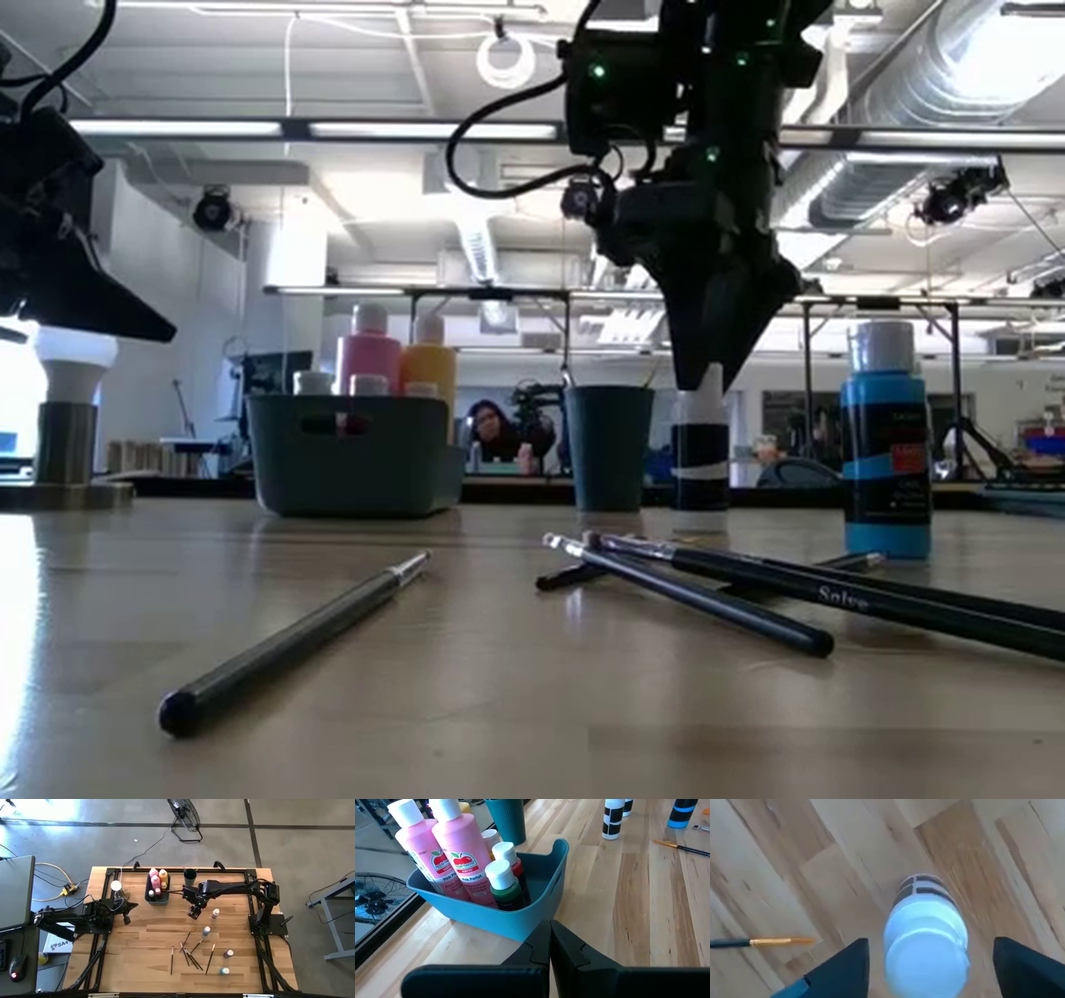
What left-right shift would put the TCP in line with the small white-capped paint bottle at (925,948), in mm? Reply in plain English.
My estimate is 5 millimetres left.

